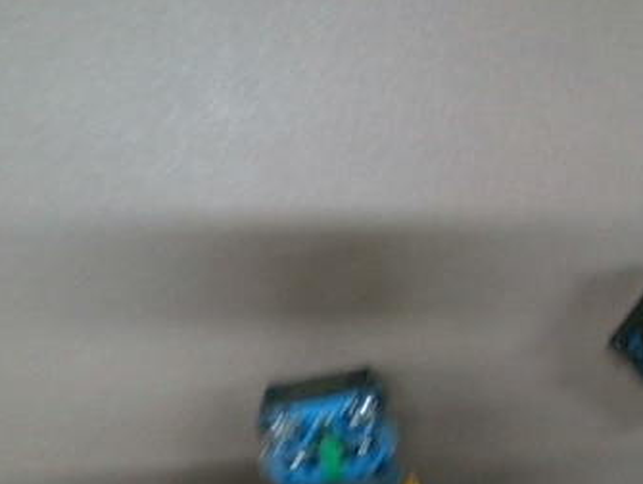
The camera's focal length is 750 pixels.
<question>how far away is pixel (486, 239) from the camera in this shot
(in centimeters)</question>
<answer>around 23.2 centimeters</answer>
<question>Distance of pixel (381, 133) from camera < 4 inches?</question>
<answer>no</answer>
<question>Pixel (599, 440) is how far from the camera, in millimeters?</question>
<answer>around 240 millimeters</answer>
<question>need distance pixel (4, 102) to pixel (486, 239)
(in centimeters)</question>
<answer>around 14.7 centimeters</answer>
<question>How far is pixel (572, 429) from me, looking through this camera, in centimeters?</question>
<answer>around 23.9 centimeters</answer>
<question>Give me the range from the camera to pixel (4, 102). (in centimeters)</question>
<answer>around 22.4 centimeters</answer>
